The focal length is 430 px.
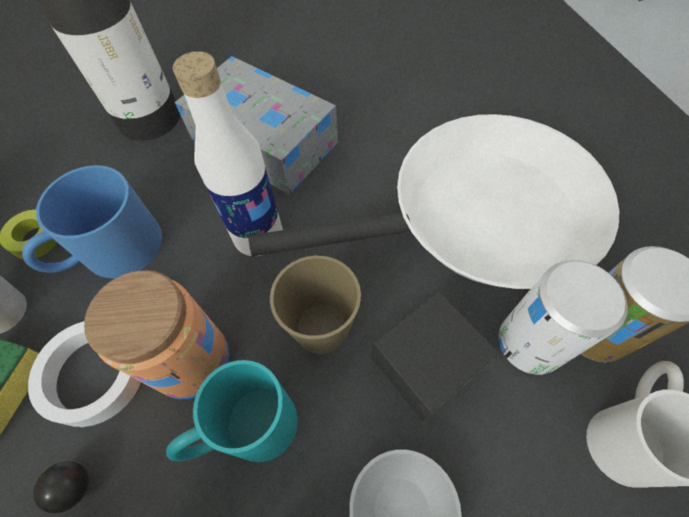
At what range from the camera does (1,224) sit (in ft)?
1.740

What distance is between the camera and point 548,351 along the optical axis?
1.200ft

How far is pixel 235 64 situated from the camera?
22.32 inches

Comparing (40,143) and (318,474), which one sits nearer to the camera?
(318,474)

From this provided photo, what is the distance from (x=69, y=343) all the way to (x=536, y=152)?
575 mm

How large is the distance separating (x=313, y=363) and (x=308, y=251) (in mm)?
132

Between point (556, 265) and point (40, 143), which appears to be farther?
point (40, 143)

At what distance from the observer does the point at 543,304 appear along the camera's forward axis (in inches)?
13.19

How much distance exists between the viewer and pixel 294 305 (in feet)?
1.423

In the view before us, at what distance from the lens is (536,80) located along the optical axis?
0.631 meters

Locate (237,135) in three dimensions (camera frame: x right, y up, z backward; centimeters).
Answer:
(-9.0, 10.4, -36.2)

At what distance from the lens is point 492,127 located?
0.542m

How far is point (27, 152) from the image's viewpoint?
0.587 meters

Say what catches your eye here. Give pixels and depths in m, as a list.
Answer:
- can [648, 301]: 0.330 m
- cup [316, 302]: 0.458 m
- ball [60, 487]: 0.354 m
- pan [487, 202]: 0.522 m

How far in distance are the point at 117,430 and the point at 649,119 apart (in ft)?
2.456

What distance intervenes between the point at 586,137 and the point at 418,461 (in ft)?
1.551

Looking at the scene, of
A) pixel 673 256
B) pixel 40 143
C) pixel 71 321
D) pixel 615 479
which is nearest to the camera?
pixel 673 256

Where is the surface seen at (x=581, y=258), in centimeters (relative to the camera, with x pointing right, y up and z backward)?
(25.3, 0.0, -45.7)
